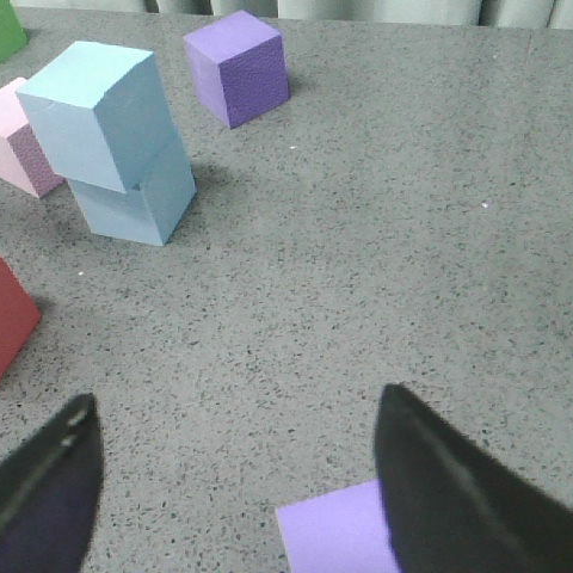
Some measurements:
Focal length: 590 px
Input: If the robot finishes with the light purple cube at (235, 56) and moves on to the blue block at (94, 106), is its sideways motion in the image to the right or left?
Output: Left.
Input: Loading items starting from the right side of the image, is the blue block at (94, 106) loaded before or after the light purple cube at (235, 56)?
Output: After.
